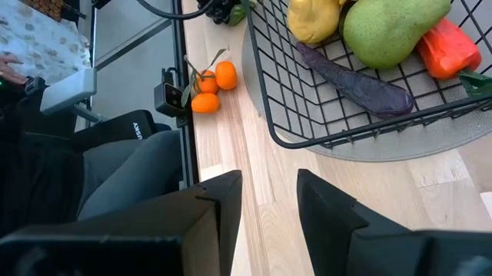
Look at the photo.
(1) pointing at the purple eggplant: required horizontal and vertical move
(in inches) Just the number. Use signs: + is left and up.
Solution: (-5.4, +0.0)
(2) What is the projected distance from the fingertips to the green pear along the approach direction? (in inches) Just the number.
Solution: 6.6
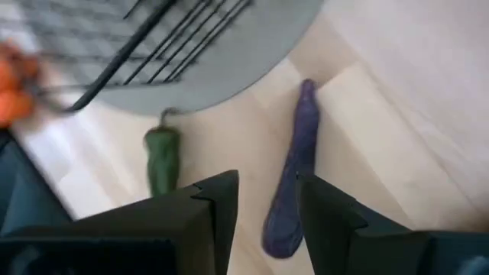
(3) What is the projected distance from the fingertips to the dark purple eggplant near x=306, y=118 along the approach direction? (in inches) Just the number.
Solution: 4.3
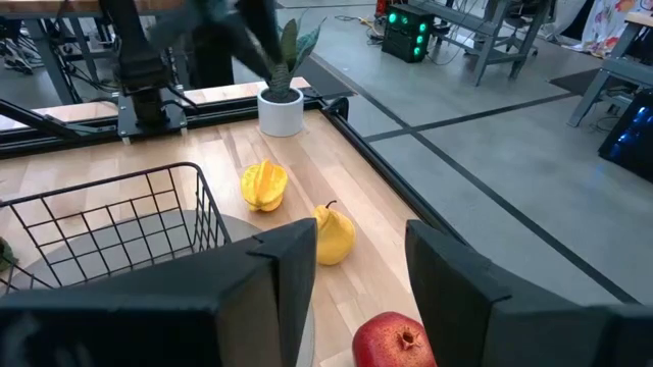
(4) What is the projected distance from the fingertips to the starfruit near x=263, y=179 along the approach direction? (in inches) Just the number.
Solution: 14.7
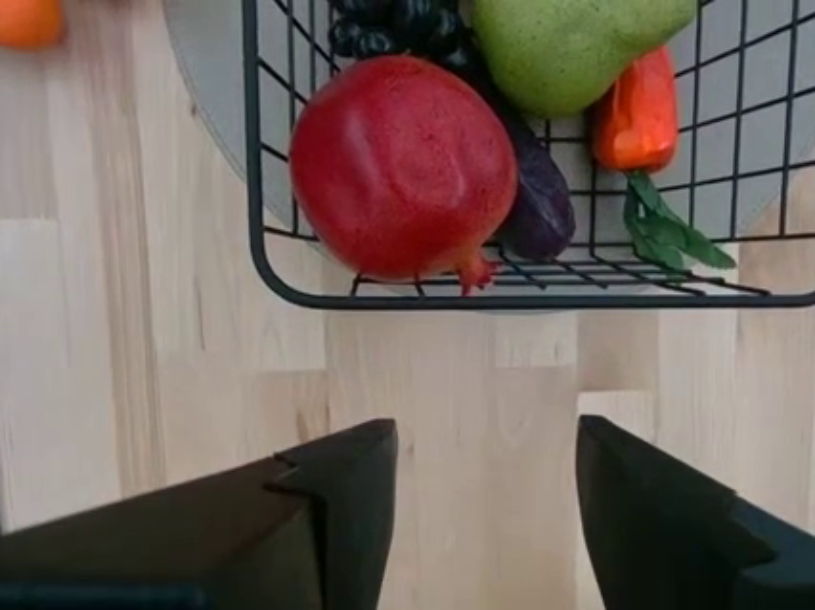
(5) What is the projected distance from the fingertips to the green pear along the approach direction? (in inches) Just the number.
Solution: 7.5
